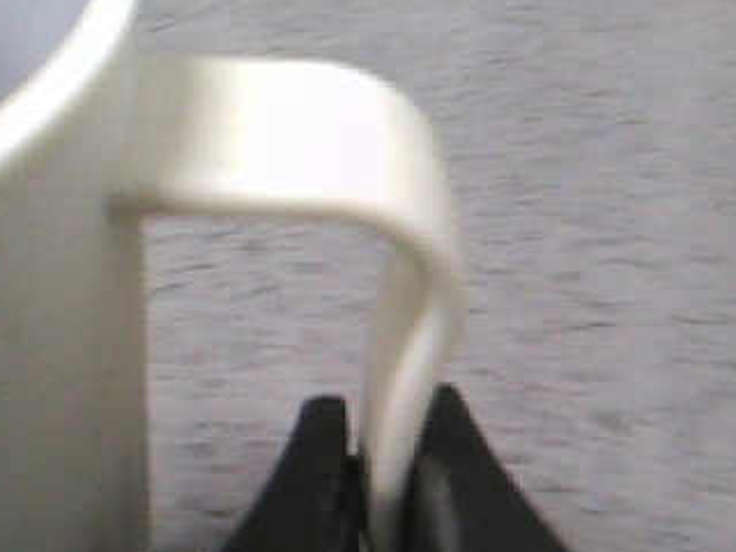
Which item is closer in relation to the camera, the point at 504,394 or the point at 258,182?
the point at 258,182

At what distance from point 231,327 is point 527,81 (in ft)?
0.369

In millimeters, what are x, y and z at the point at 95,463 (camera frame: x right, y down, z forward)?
(-22, 15, 92)

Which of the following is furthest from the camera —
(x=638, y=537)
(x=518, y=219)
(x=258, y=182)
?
(x=518, y=219)

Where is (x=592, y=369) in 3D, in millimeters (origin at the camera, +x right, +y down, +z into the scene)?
(42, 17, 214)

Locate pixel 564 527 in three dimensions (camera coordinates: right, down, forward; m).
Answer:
(0.032, 0.041, 0.190)

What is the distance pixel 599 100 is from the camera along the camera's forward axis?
283 millimetres

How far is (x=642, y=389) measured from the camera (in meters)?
0.210

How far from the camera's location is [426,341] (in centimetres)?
9.1

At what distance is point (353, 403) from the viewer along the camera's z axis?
0.212 metres

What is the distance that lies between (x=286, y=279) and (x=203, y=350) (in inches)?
1.01

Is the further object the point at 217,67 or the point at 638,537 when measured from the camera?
the point at 638,537

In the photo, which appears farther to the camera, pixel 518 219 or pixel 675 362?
pixel 518 219

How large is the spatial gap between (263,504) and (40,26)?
4.6 cm

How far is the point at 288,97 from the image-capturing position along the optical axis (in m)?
0.087

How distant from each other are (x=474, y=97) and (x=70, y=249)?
0.223m

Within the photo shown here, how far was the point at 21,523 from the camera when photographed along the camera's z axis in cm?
8.5

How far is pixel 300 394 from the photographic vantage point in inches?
8.43

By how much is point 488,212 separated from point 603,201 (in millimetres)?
26

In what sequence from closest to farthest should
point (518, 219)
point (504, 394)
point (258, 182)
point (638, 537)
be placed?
point (258, 182) < point (638, 537) < point (504, 394) < point (518, 219)

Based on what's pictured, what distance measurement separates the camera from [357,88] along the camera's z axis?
8.9cm

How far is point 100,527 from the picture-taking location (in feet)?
0.321

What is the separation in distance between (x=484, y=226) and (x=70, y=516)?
0.554 feet
